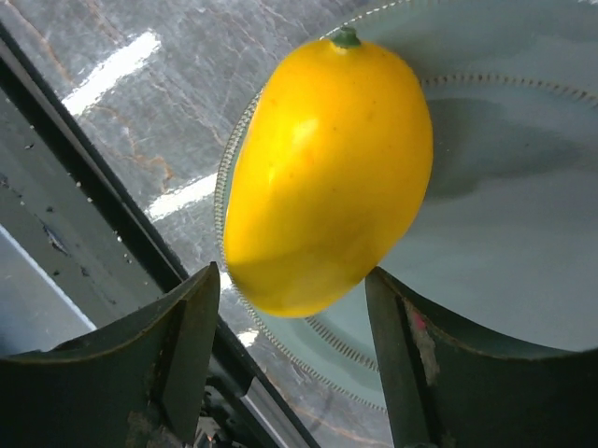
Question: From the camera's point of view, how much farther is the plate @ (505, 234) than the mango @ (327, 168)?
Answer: The gap is 43 millimeters.

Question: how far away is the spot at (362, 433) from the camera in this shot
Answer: Looks like 284 millimeters.

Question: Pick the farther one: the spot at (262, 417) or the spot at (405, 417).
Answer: That would be the spot at (262, 417).

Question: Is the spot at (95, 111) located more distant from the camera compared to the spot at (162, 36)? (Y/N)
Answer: Y

